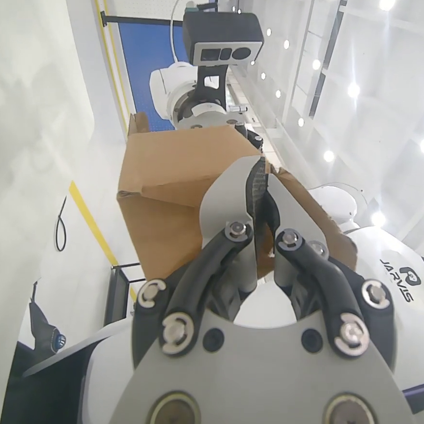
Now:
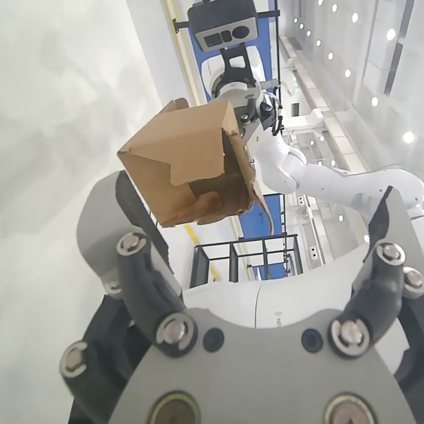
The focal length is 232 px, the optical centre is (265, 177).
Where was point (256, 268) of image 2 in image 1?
hidden
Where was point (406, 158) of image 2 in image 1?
[327, 175]
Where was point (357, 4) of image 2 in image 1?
[289, 32]
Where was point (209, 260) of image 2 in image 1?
[129, 282]
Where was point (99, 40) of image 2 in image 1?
[28, 23]
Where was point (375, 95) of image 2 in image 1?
[301, 117]
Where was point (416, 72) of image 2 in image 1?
[335, 100]
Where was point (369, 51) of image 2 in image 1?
[297, 76]
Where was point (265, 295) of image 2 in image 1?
hidden
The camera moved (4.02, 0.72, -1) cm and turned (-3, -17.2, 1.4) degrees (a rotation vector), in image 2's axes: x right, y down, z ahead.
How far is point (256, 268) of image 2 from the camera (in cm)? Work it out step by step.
Match in image 1: hidden, so can't triangulate
Depth ≈ 407.1 cm
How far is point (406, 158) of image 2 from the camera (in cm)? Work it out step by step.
Match in image 1: (327, 175)
Lens distortion: small
Corrected for the turn = (327, 175) rotated by (3, 17.2, -1.4) degrees = (411, 159)
Shift in x = 411 − 406 = 5 px, too small to triangulate
Depth ≈ 507.9 cm
